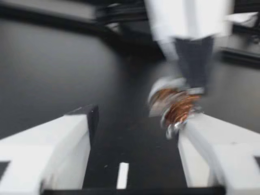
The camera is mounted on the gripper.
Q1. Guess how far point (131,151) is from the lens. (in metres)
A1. Approx. 0.349 metres

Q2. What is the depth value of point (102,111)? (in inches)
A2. Approx. 15.6 inches

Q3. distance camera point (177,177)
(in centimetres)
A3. Approx. 33.0 centimetres

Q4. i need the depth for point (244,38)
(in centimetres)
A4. Approx. 68.3 centimetres

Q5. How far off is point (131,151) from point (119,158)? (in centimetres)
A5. Approx. 2.0 centimetres

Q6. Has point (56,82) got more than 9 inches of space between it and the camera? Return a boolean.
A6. True

